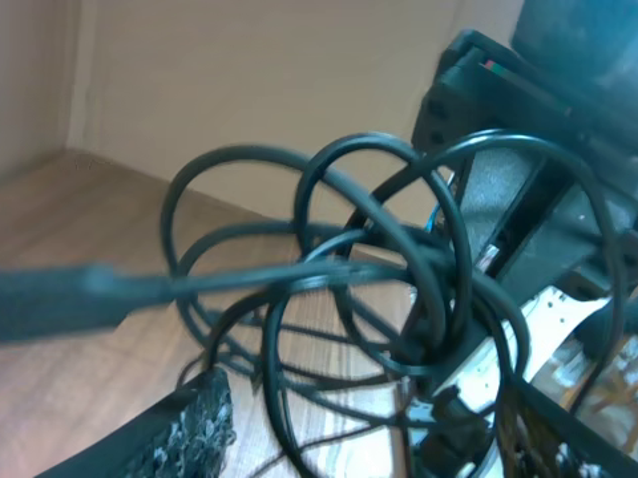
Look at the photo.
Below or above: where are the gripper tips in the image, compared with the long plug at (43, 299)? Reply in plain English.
The gripper tips appear below the long plug at (43, 299) in the image.
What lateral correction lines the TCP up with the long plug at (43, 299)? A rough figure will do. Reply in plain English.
Roughly 6 cm to the left.
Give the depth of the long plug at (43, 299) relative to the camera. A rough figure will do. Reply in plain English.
The long plug at (43, 299) sits about 9 cm away.
